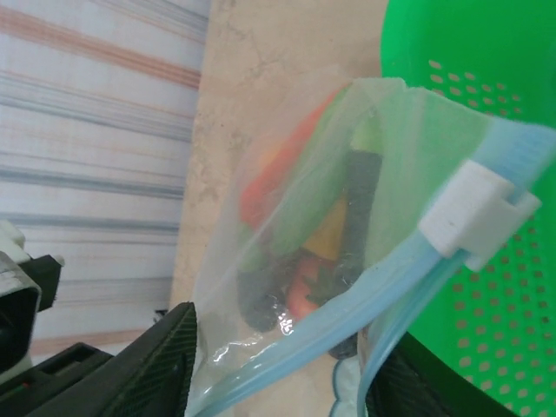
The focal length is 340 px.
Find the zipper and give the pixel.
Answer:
(407, 277)

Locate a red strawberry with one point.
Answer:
[303, 298]

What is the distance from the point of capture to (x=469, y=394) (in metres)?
0.058

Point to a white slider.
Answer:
(470,213)

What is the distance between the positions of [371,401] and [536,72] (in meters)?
0.192

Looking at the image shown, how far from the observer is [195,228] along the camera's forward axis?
1.870 ft

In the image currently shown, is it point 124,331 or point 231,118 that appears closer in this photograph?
point 231,118

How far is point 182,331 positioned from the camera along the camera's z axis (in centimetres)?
8.3

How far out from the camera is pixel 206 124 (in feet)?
1.865

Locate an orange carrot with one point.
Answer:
[279,169]

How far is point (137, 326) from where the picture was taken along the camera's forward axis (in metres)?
0.694

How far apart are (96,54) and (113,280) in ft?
1.327

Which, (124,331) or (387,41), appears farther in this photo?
(124,331)

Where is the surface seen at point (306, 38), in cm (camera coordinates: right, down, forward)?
(3.3, -18.2, 36.9)

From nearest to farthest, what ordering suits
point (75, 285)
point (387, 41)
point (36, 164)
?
point (387, 41), point (36, 164), point (75, 285)

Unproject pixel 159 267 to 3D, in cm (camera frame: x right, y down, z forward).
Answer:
(-23.8, 12.4, 69.7)

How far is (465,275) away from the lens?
0.143 metres

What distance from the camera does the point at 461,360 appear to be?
0.138 m

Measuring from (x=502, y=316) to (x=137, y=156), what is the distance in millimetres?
620

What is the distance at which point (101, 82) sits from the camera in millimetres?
581

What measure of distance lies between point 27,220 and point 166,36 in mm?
399
